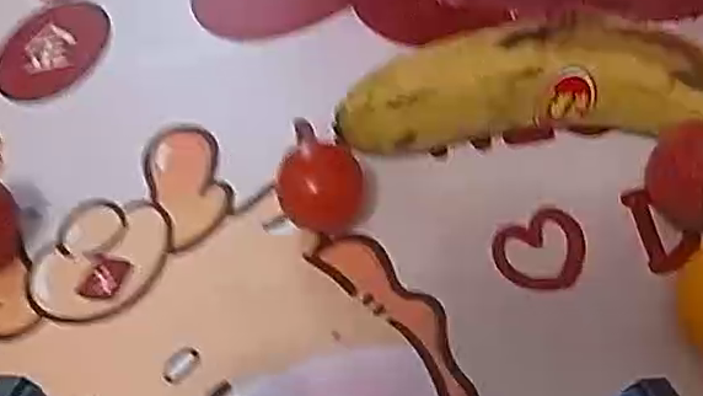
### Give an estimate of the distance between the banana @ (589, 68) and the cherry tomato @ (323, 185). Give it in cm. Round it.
That's roughly 9 centimeters.

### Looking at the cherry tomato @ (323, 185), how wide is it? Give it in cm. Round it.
roughly 3 centimeters

